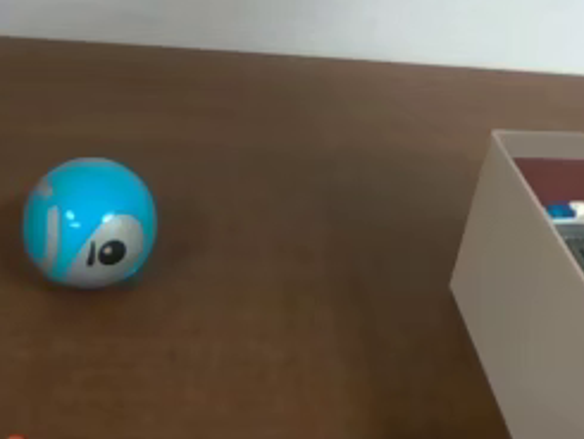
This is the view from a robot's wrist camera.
For a 10 centimeters opening, is the blue ball at (89,211) narrow enough? yes
